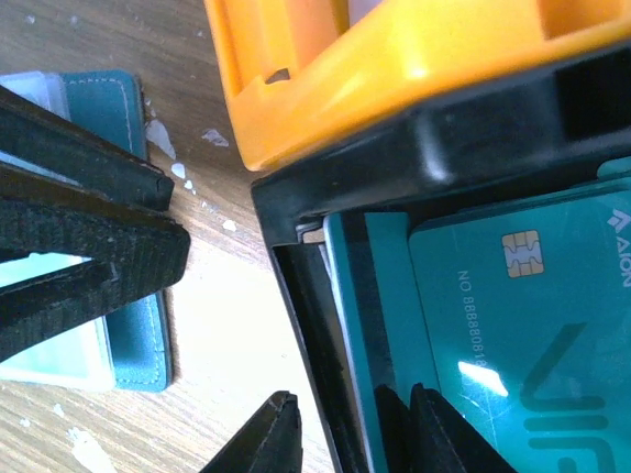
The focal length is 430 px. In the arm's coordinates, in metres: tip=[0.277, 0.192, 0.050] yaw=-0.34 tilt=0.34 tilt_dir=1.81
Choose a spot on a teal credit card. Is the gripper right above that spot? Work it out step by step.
Teal credit card: pixel (541, 294)
Spot straight below the gripper: (357, 408)
Gap right in the picture ≈ 0.042 m
Gap up in the picture ≈ 0.024 m
Picture right, in the arm's axes = (cos(yaw), sin(yaw)) = (cos(-0.34), sin(-0.34)) = (0.943, -0.333)
Picture up, in the arm's axes = (-sin(yaw), cos(yaw)) = (0.333, 0.943)
Move = gap right × picture right + gap up × picture up = 0.042 × (0.943, -0.333) + 0.024 × (0.333, 0.943) = (0.048, 0.009) m
Target = tip + move = (0.277, 0.192) + (0.048, 0.009) = (0.325, 0.201) m
Distance to move = √(0.048² + 0.009²) = 0.049 m
Lined up (within 0.02 m)? 0.049 ≥ 0.02, so no
